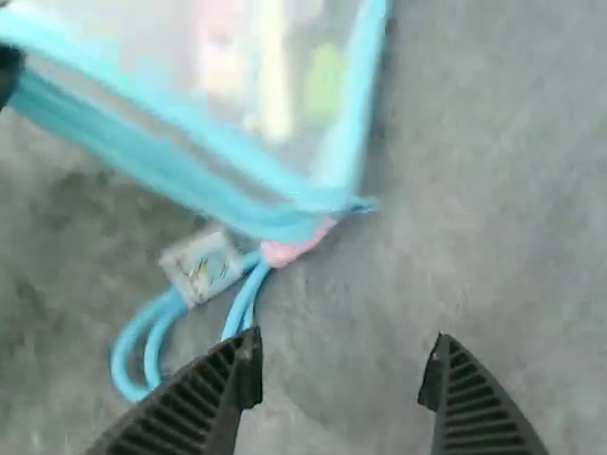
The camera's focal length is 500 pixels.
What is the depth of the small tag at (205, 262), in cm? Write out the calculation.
Actual size ≈ 3.2 cm
Edges: (173, 283), (232, 245)
Size in the image = √((232 - 173)² + (283 - 245)²) = 70 px
Depth = focal length × actual size / size in the image = 500 × 3.2 / 70 = 22.9 cm
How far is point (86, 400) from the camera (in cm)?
21.3
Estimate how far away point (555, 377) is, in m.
0.252
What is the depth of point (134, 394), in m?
0.215
